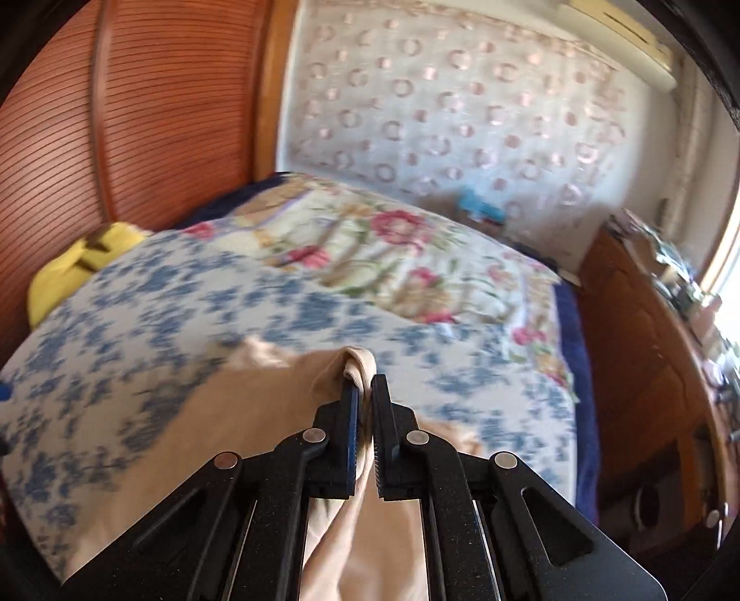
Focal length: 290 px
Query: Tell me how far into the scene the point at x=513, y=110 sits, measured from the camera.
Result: 49.1 in
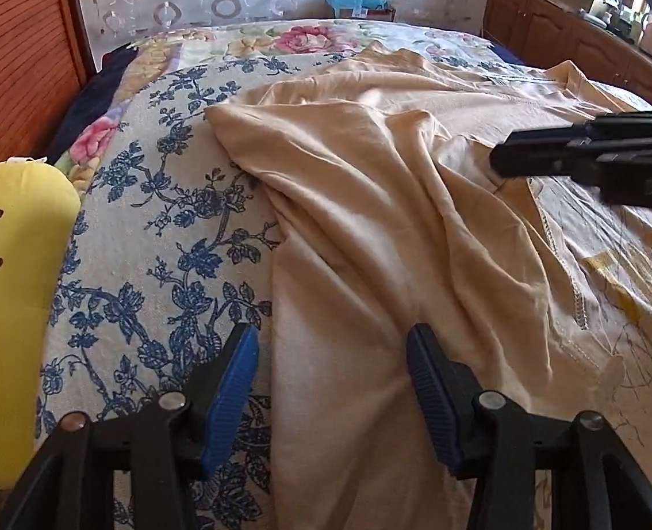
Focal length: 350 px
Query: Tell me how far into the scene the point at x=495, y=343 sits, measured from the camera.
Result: 4.4 in
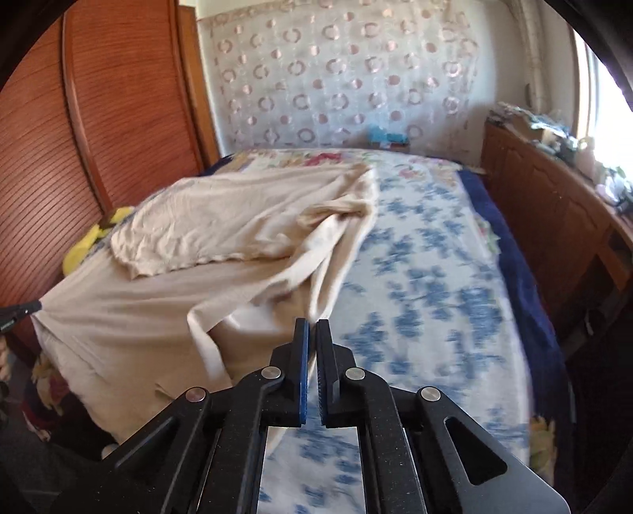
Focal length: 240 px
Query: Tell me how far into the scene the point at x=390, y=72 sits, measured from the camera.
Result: 54.7 in
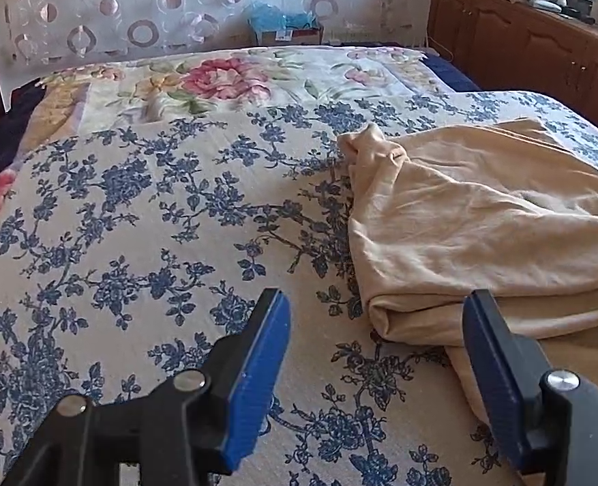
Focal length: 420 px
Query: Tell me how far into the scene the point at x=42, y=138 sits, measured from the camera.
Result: 31.7 in
